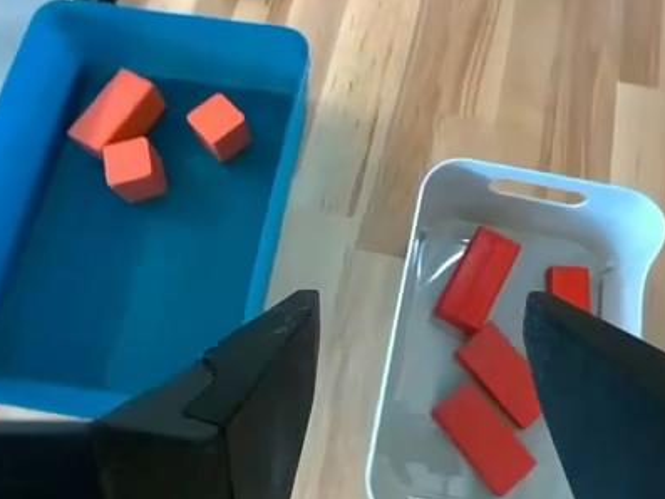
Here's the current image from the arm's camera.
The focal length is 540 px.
If only the red block @ <481, 434> can be moved, which way, left or right, should it go in the camera image to line up with the gripper? left
A mislabeled point sits on the orange block @ <128, 108> although it was supposed to mark the red block @ <481, 434>. Is the mistake an offset to the right or left? left
Suppose the photo is turned upside down. Does the orange block @ <128, 108> end up nearer the bottom than the red block @ <481, 434>? yes
